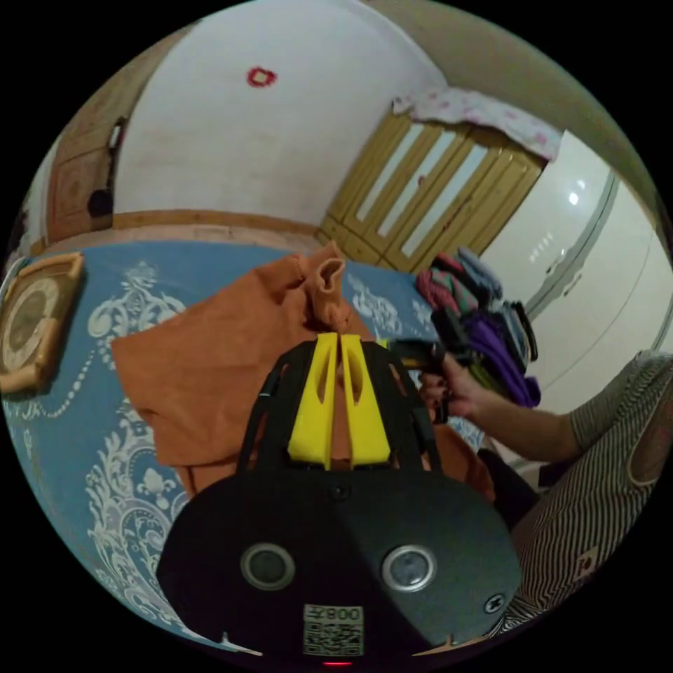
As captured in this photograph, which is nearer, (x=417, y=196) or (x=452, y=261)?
(x=452, y=261)

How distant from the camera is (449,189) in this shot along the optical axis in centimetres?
179.5

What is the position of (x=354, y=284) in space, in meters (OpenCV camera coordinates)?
(0.083, -0.307, 1.030)

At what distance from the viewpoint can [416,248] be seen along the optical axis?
2268 mm

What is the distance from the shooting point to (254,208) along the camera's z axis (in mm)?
2383

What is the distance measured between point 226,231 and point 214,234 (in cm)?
22.1

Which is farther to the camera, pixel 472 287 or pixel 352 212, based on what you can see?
pixel 352 212

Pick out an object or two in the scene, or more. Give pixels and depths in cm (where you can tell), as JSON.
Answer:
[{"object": "bedspread", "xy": [90, 422]}, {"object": "wooden wardrobe", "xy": [435, 202], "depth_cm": 195.9}, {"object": "cuff", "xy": [329, 285]}, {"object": "framed clock", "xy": [34, 320]}]

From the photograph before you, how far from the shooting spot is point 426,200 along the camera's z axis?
6.675ft

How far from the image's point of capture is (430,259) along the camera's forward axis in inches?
84.56

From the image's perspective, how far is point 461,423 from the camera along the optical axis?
0.650m

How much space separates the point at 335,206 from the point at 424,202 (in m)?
1.634

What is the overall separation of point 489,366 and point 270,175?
3.263 meters

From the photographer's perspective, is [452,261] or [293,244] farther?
[293,244]

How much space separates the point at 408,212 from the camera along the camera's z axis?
2248 mm

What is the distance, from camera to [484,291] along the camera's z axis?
4.194 feet

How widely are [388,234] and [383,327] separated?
88.78 inches

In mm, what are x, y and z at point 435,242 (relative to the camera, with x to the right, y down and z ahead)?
(1178, -1212, 2066)
